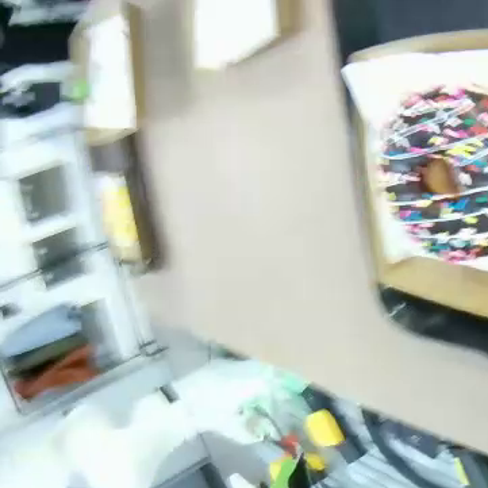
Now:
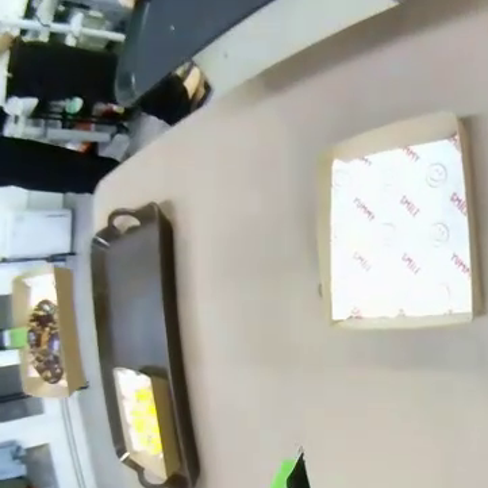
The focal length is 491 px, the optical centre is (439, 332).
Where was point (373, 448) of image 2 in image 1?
[255, 178]
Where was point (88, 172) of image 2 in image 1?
hidden
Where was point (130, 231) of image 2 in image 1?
hidden
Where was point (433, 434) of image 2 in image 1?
[287, 151]
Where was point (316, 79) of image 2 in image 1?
out of view
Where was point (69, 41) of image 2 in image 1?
out of view
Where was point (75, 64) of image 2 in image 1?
out of view
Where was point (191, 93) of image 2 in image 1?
out of view
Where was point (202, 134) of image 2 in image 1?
out of view
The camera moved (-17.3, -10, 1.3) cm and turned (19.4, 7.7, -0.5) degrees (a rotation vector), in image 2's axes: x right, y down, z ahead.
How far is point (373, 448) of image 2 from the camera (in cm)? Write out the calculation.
In image 1: (255, 178)
Lens distortion: too large to triangulate
Depth by eye ~ 40.8 cm
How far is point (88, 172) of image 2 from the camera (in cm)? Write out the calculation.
In image 1: hidden, so can't triangulate
Depth by eye ~ 202.6 cm
